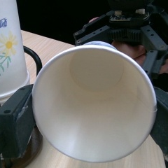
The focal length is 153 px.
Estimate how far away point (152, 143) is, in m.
0.261
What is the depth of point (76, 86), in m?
0.135
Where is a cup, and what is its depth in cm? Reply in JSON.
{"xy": [93, 105], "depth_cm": 12.1}
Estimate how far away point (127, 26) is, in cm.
18.8
